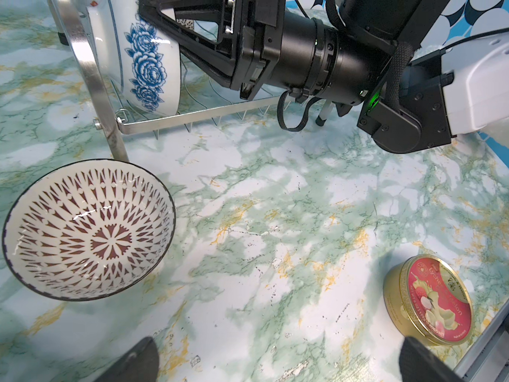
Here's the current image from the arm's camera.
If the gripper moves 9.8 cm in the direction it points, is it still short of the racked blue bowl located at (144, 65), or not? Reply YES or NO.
YES

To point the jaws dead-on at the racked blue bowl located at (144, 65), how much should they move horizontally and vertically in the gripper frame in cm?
Left by 10.5 cm; up by 9.4 cm

